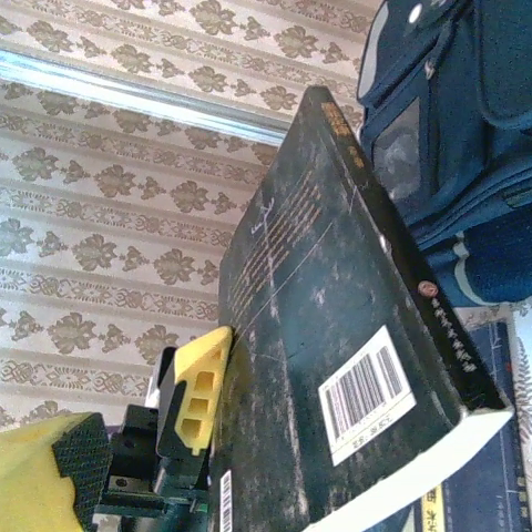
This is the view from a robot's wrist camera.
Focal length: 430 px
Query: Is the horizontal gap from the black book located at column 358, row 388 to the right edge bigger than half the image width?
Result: no
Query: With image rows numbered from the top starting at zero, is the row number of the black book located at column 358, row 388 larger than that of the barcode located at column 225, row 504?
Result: no
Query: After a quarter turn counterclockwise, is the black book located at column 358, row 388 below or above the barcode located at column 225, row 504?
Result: above
